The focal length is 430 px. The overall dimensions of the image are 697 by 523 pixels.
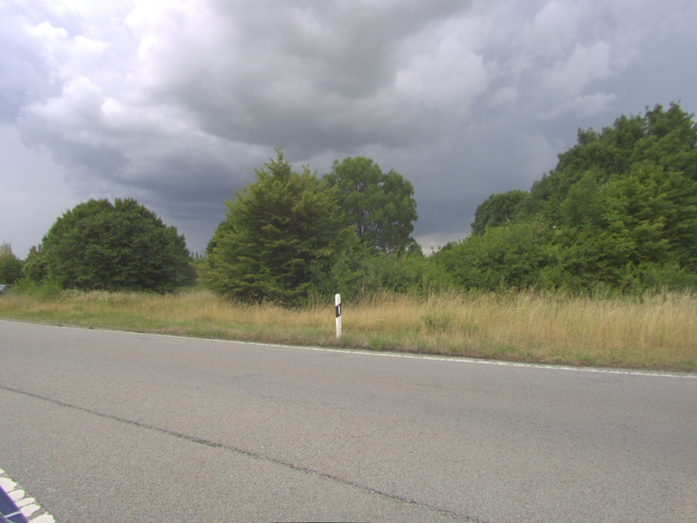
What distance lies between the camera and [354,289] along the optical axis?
16.7 meters

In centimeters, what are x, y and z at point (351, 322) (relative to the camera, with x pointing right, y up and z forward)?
(5, -152, 1116)

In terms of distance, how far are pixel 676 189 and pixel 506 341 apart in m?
15.8

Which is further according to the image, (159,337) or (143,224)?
(143,224)

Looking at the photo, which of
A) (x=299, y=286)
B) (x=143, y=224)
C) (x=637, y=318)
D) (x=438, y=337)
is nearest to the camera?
(x=438, y=337)

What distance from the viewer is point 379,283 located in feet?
57.7

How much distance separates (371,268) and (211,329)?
845 cm

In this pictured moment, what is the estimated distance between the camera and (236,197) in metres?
19.8

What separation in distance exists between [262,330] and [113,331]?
17.3ft

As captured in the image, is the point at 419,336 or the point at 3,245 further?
the point at 3,245

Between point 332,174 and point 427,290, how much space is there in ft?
38.1

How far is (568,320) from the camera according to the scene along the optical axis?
11720mm

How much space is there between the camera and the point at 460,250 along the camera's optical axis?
812 inches

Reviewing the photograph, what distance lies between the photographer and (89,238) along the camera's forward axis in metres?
29.5

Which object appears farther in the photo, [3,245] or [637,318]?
[3,245]

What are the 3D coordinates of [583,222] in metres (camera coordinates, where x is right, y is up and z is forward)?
(11.22, 1.81, 21.60)

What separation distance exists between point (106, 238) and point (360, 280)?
20.9 m

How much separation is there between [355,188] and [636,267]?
13.8 m

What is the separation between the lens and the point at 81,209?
38.2 m

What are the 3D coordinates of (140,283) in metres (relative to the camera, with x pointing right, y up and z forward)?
(-15.00, -1.55, 30.41)

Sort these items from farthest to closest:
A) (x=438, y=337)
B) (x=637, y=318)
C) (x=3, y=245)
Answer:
(x=3, y=245) > (x=637, y=318) > (x=438, y=337)

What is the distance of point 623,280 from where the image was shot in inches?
755

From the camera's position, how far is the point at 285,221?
60.8 ft
